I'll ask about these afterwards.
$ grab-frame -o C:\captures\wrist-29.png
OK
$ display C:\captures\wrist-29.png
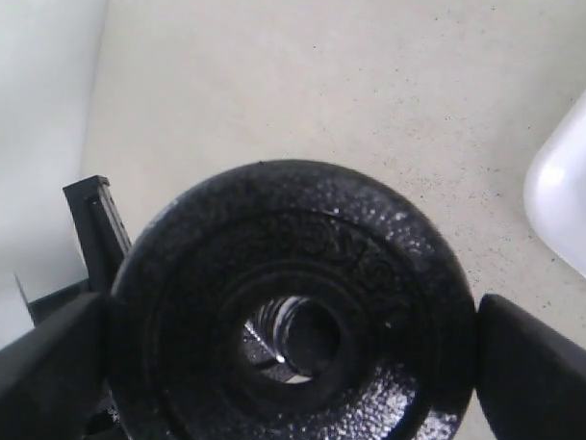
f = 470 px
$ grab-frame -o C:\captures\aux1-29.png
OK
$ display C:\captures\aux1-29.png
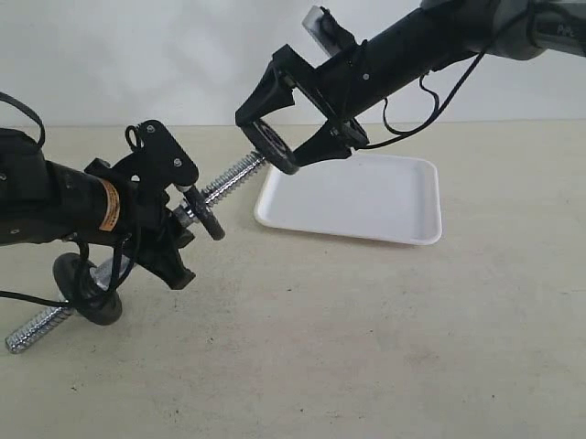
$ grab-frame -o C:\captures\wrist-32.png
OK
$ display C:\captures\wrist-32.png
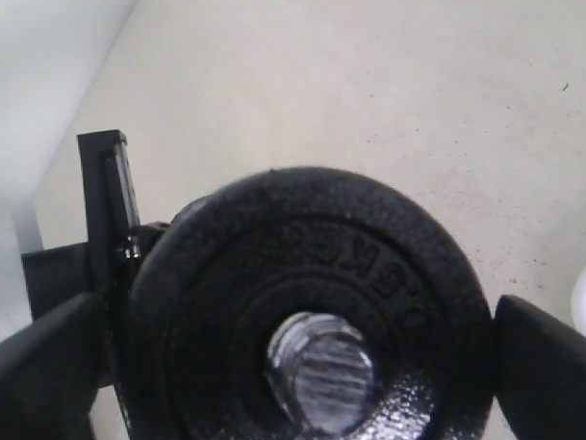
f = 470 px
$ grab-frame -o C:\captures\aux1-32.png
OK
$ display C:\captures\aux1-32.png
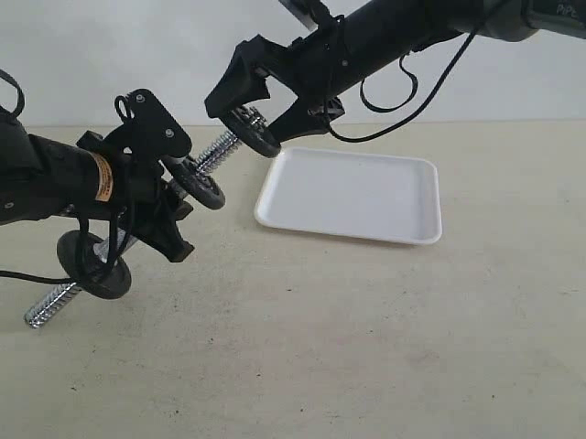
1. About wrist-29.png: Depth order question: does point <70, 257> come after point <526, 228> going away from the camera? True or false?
true
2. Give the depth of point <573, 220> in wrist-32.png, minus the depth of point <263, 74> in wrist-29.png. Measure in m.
-0.148
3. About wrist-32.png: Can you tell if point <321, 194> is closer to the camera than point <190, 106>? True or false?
true
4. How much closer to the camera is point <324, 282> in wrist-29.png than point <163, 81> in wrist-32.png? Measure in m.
0.524
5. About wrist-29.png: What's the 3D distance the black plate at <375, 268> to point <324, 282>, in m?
0.010
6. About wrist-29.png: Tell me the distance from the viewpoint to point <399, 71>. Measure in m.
0.296
